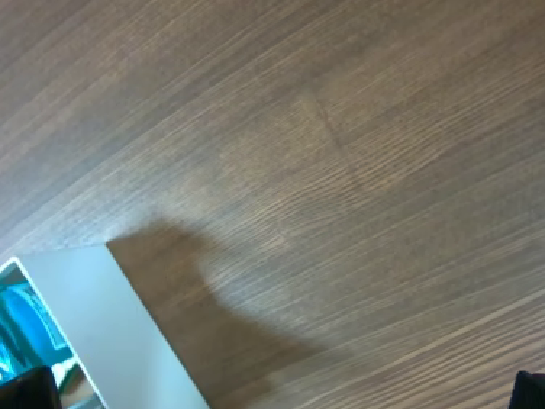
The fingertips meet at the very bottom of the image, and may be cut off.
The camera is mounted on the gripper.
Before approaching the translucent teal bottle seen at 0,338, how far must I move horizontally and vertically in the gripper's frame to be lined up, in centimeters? You'd move 19.4 centimeters to the left and 12.6 centimeters down.
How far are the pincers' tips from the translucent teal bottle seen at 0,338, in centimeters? About 28.8 centimeters straight-line.
